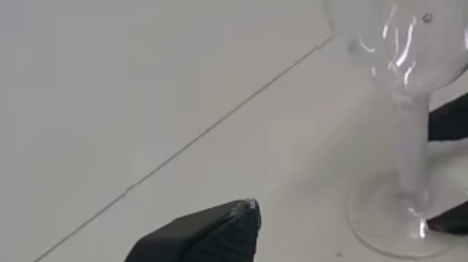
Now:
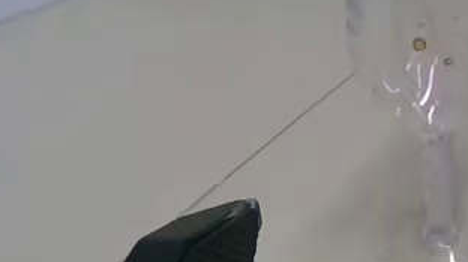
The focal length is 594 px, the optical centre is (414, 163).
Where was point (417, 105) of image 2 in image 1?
[394, 65]
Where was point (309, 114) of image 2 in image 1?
[281, 80]
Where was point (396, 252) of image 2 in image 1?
[367, 218]
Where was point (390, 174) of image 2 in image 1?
[363, 141]
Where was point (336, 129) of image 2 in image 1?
[308, 95]
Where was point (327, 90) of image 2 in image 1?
[300, 56]
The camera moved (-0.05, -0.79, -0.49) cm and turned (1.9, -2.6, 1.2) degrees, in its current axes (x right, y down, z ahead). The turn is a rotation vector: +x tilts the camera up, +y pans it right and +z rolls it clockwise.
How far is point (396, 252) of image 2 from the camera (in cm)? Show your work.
Match in image 1: (367, 218)
Lens distortion: small
Corrected for the turn = (367, 218) rotated by (-1.9, 2.6, -1.2) degrees = (395, 238)
Disparity in y = 238 - 252 = -14 px
Pixels from centre = 238 - 163 = 75 px
Depth = (focal length × move down - pixels from centre × move ahead) / disparity = (594 × (-0.79) - 75 × (-0.49)) / (-14) = (-469.26 - (-36.75)) / (-14) = -432.51 / (-14) = 30.9 cm
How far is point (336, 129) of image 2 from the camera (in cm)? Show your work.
Match in image 1: (308, 95)
Lens distortion: small
Corrected for the turn = (308, 95) rotated by (-1.9, 2.6, -1.2) degrees = (335, 117)
Disparity in y = 117 - 129 = -12 px
Pixels from centre = 117 - 163 = -46 px
Depth = (focal length × move down - pixels from centre × move ahead) / disparity = (594 × (-0.79) - (-46) × (-0.49)) / (-12) = (-469.26 - 22.54) / (-12) = -491.8 / (-12) = 41.0 cm
